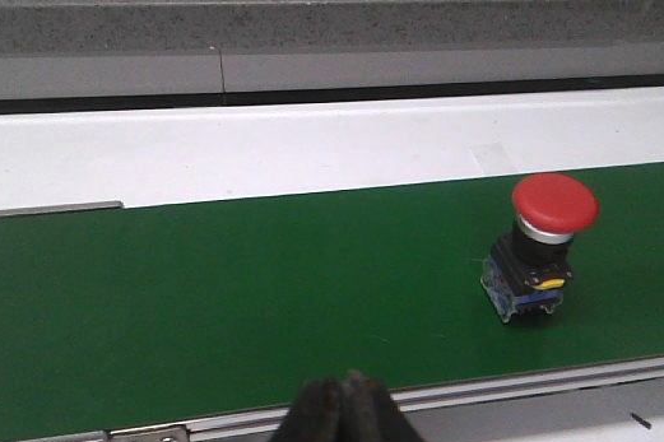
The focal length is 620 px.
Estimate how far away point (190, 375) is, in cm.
30.4
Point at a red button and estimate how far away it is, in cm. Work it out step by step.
Position in the image: (556, 203)
Edges: (514, 203), (597, 203)
Size in pixels = 597 − 514 = 83 px
Actual size ≈ 3.6 cm
Depth = focal length × actual size / size in pixels = 620 × 3.6 / 83 = 26.9 cm
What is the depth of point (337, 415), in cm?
10.1
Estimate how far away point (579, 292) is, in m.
0.350
